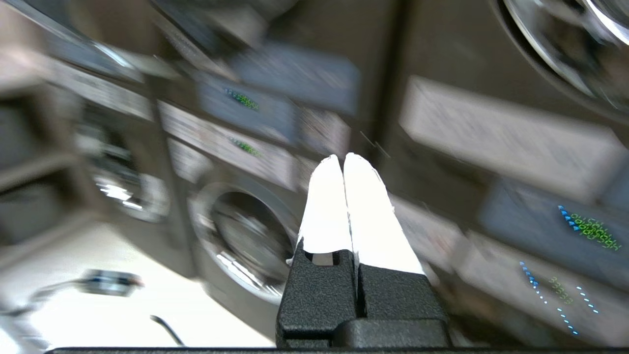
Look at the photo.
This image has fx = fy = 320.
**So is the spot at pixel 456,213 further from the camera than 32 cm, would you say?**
yes

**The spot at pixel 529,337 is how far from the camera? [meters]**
0.665 m

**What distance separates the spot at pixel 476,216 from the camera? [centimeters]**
57.8 cm

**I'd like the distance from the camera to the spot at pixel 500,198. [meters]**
0.537 m

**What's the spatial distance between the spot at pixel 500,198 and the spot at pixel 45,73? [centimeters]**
148.7 cm

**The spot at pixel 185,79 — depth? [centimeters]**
81.5 cm

